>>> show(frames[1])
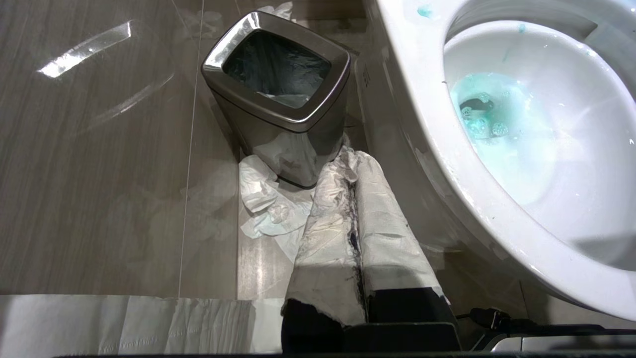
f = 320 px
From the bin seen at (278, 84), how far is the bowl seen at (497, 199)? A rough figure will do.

Roughly 50 cm in a straight line.

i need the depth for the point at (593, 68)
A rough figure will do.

The point at (593, 68) sits about 46 cm away.

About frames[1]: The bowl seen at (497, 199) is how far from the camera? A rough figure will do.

It's 32 cm away.

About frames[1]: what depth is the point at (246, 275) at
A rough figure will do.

Around 73 cm.

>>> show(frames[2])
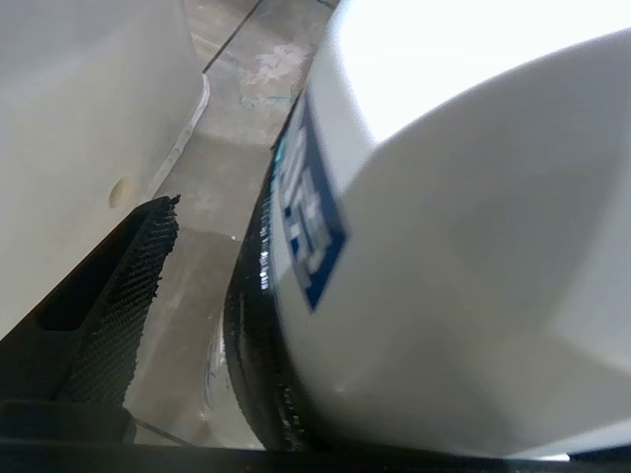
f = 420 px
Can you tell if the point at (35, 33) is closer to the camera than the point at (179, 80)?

Yes.

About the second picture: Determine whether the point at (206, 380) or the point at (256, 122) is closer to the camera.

The point at (206, 380) sits closer.

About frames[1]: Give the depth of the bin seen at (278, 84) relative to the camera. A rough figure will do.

It's 69 cm away.

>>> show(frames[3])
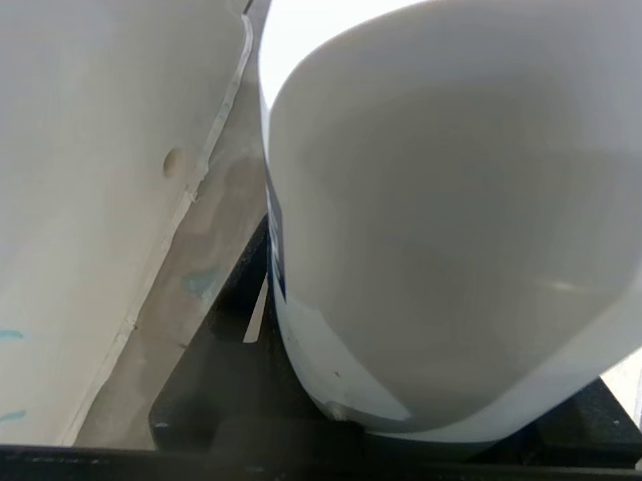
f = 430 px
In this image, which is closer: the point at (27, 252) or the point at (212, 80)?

The point at (27, 252), by the look of it.

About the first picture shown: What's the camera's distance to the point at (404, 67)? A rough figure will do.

Roughly 38 cm.

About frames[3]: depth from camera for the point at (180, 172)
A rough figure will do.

The point at (180, 172) sits about 27 cm away.

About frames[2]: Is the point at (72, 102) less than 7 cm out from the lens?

No.

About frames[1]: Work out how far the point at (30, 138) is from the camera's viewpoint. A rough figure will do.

Maybe 23 cm.

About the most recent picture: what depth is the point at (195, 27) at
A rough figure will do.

Its depth is about 24 cm.

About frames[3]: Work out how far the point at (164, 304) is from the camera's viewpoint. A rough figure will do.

27 cm, roughly.

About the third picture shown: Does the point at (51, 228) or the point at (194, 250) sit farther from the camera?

The point at (194, 250) is further away.

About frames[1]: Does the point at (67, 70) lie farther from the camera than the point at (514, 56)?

No.

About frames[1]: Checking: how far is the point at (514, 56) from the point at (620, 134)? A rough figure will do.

Somewhere around 18 cm.

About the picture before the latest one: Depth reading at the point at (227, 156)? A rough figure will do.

I'd estimate 30 cm.

